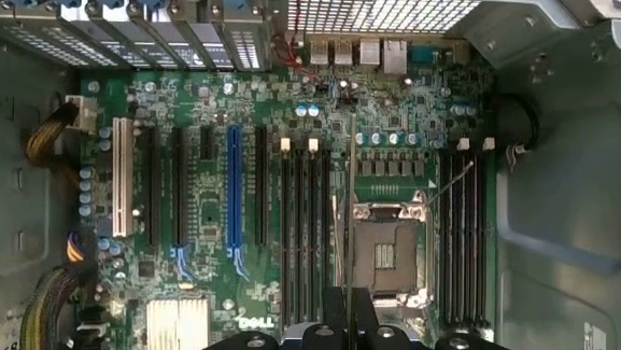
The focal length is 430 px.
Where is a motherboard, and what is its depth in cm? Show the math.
Location: (220, 200)
Endpoints: (81, 231), (493, 207)
Apparent span = √((493 - 81)² + (231 - 207)²) = 413 px
Real span ≈ 31.4 cm
Distance from the camera = focal length · real span / apparent span = 430 · 31.4 / 413 = 32.7 cm
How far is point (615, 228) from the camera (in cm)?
21.2
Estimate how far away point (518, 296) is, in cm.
30.9
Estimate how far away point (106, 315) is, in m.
0.317
